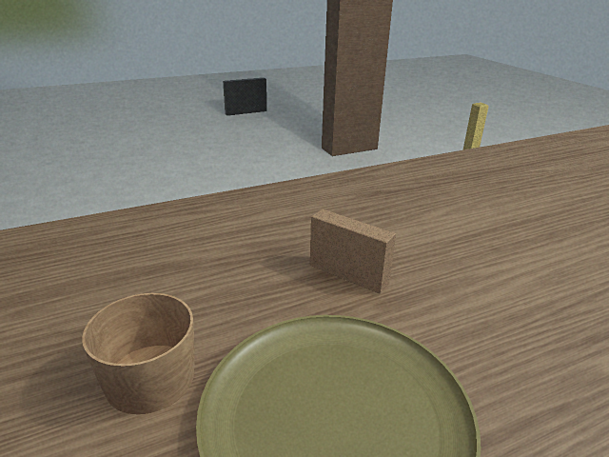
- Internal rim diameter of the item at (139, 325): 83 millimeters
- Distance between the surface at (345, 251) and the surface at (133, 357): 246 millimeters
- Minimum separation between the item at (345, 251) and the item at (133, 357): 187 millimeters
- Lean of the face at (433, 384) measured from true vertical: 73°
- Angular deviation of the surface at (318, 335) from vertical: 73°
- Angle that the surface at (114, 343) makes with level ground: 85°
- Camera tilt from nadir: 60°
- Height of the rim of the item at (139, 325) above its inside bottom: 58 millimeters
